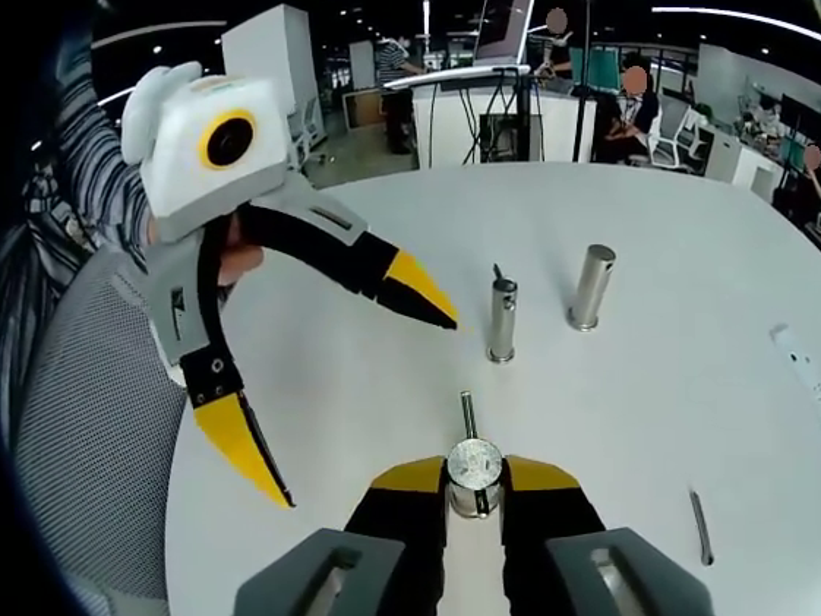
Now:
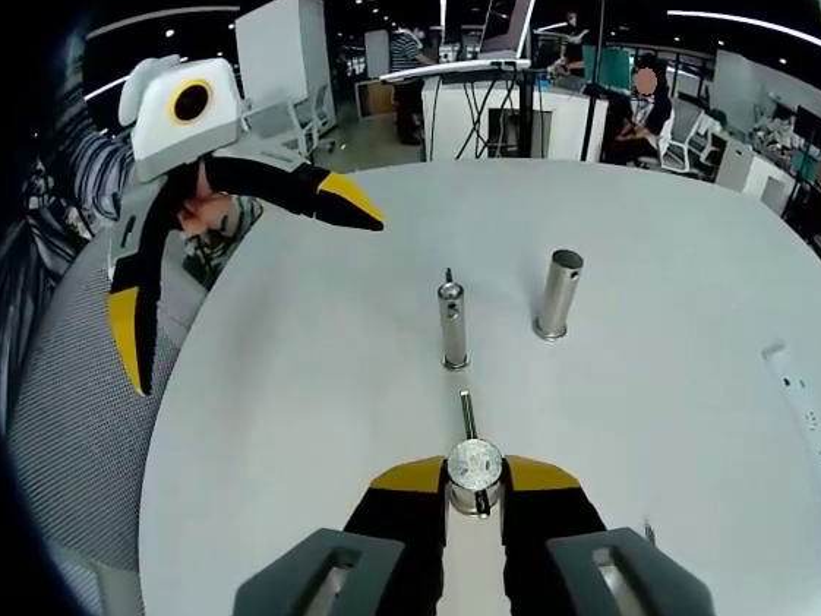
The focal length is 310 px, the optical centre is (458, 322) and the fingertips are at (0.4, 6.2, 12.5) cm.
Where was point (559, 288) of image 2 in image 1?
[594, 280]
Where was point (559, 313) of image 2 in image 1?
[593, 304]
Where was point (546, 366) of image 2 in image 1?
[581, 356]
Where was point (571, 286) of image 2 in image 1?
[605, 277]
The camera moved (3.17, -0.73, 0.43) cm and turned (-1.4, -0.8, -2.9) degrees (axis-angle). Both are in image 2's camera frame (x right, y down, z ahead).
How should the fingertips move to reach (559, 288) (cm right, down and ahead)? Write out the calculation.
Match in image 1: (594, 280)
Lens distortion: too large to triangulate
Estimated depth ≈ 18.3 cm
Right of the camera ≈ 6.2 cm
Down from the camera ≈ -2.0 cm
From the fingertips = (right, down, depth) − fingertips = (6.2, -2.0, 18.3) − (0.4, 6.2, 12.5) = (5.8, -8.2, 5.8) cm
Would the fingertips close on that exact spot? no
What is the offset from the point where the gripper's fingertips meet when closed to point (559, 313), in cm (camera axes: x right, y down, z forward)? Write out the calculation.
Match in image 1: (593, 304)
Lens distortion: too large to triangulate
Estimated depth ≈ 19.7 cm
Right of the camera ≈ 6.7 cm
Down from the camera ≈ -0.5 cm
From the fingertips = (right, down, depth) − fingertips = (6.7, -0.5, 19.7) − (0.4, 6.2, 12.5) = (6.3, -6.7, 7.2) cm
Would the fingertips close on that exact spot? no
